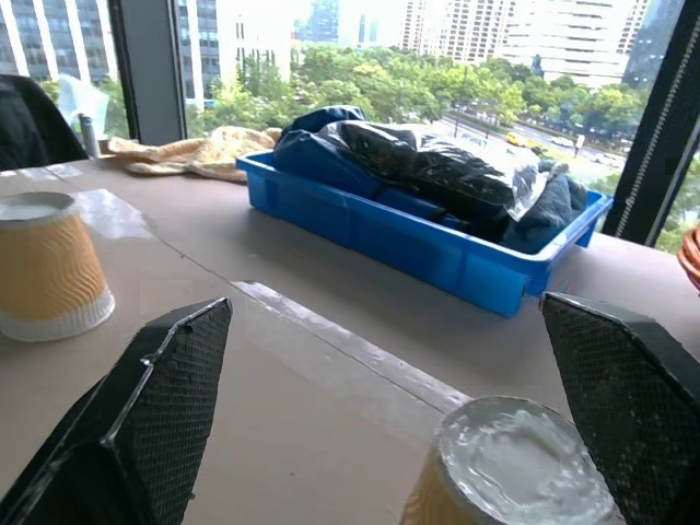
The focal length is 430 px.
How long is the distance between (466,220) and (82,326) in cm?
31.0

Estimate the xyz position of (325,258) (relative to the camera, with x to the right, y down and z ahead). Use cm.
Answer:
(-1.7, -0.3, 41.2)

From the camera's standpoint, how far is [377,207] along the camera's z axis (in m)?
0.376

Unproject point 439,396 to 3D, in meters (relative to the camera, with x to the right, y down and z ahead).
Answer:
(0.057, 0.080, 0.256)

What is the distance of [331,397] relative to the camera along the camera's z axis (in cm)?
24.7

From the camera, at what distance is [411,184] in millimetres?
405

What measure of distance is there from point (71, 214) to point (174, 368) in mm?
258

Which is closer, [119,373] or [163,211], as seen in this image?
[119,373]

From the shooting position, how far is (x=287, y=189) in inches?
18.16

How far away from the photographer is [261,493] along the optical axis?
0.189m

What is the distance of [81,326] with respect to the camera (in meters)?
0.293

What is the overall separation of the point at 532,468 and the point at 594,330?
0.181 ft

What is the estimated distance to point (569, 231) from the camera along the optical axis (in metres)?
0.362

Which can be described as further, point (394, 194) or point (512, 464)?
point (394, 194)

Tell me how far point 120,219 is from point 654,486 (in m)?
0.499

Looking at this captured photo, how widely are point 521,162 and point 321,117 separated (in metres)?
0.211

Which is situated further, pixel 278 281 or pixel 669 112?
pixel 669 112

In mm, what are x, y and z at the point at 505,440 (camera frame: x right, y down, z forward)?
(47, 51, 123)

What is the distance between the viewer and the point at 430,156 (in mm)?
394

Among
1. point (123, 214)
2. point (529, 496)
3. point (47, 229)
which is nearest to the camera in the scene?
point (529, 496)

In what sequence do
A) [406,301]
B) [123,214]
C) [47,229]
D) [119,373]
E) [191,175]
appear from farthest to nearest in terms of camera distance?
[191,175], [123,214], [406,301], [47,229], [119,373]

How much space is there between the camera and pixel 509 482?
0.114 m

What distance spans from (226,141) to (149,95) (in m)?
0.370
